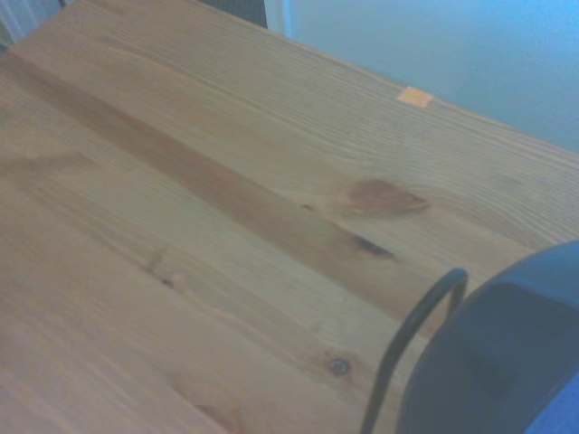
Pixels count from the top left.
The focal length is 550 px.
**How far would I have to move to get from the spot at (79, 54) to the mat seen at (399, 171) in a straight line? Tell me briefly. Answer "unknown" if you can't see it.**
unknown

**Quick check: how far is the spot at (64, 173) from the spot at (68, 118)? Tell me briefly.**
The spot at (68, 118) lies at a distance from the spot at (64, 173) of about 5.3 centimeters.

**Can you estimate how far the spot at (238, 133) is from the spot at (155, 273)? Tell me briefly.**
Measured in 3D, the distance from the spot at (155, 273) to the spot at (238, 133) is 12.0 centimeters.

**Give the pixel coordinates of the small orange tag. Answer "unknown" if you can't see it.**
(415, 96)

